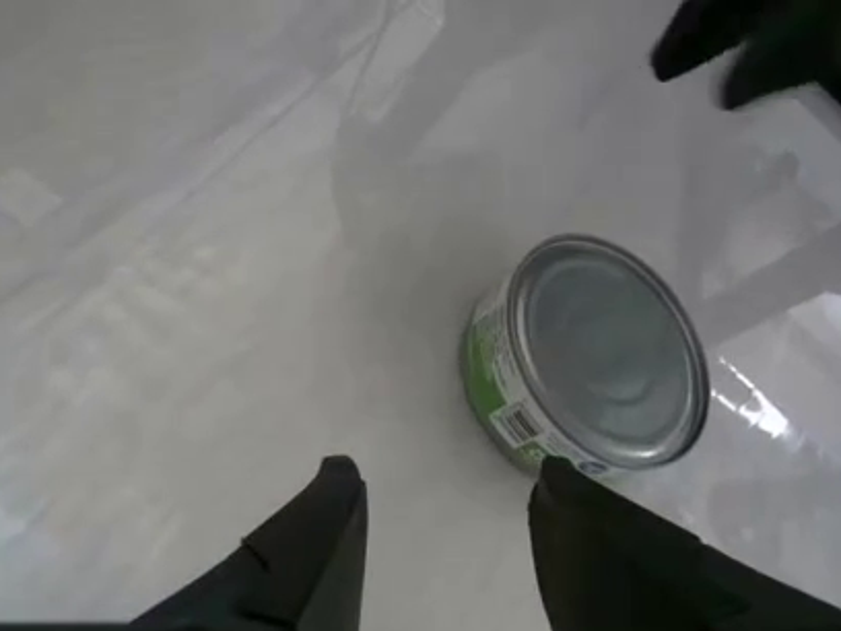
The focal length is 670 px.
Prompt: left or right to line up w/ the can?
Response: right

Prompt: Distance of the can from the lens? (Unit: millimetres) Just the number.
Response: 217

